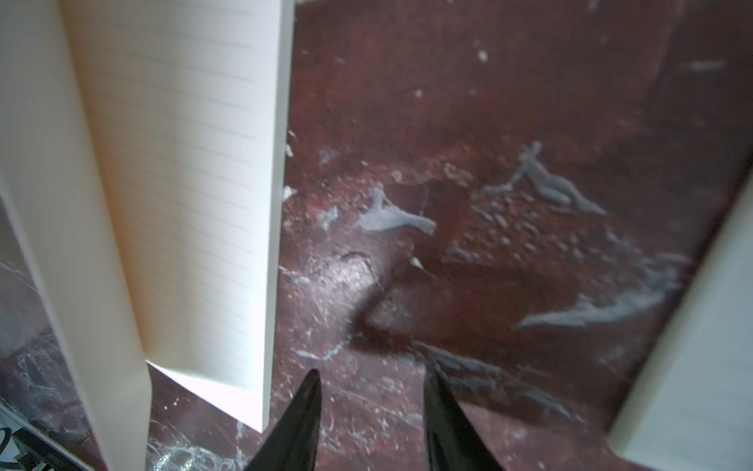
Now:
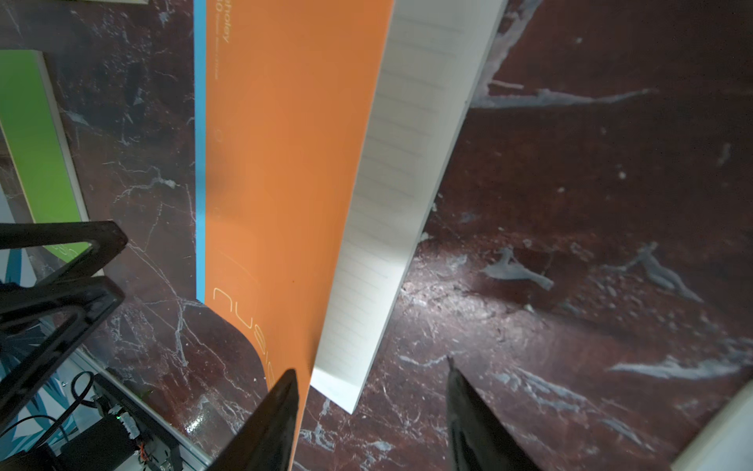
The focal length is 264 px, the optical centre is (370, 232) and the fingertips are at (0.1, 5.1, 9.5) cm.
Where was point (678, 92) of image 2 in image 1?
out of view
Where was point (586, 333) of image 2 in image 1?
[484, 283]
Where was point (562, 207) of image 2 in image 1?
[424, 117]
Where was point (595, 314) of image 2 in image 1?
[488, 255]
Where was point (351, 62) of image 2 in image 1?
out of view
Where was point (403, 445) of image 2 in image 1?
[325, 460]
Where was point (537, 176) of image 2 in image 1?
[388, 80]
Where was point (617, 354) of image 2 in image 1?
[523, 304]
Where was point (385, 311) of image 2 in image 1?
[262, 296]
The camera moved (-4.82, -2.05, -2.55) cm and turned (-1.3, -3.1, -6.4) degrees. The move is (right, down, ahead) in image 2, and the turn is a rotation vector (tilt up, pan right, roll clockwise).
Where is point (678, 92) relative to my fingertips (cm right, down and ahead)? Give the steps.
Match in image 1: out of view, so can't triangulate
Depth by eye ≈ 7.7 cm
Right of the camera ≈ 9.0 cm
Down from the camera ≈ -3.8 cm
Offset = (right, down, depth) − fingertips = (9.0, -3.8, 7.7) − (0.1, 5.1, 9.5) = (8.9, -8.9, -1.8) cm
If I closed now, would that point be between the fingertips? no
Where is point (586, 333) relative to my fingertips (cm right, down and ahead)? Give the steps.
Match in image 1: (484, 283)
Lens distortion: small
Corrected for the turn = (484, 283) rotated by (1.3, 3.1, 6.4) degrees = (494, 291)
Parallax in x = 494 − 586 = -92 px
Pixels from centre = 494 − 370 = 124 px
Depth = (focal length × move right − pixels from centre × move ahead) ÷ parallax = (264 × (-4.82) − 124 × (-2.55)) ÷ (-92) = (-1272.48 − (-316.2)) ÷ (-92) = -956.28 ÷ (-92) = 10.4 cm
Right of the camera ≈ 8.5 cm
Down from the camera ≈ 3.7 cm
Offset = (right, down, depth) − fingertips = (8.5, 3.7, 10.4) − (0.1, 5.1, 9.5) = (8.4, -1.4, 0.9) cm
If I closed now, would that point be between the fingertips? no
